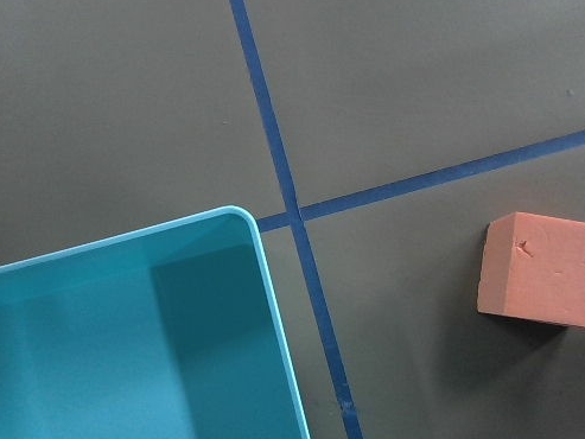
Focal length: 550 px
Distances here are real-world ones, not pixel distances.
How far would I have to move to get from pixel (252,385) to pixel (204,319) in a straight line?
2.2 in
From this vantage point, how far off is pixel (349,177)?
15.5 in
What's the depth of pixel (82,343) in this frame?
15.3 in
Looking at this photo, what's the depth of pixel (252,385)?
14.9 in
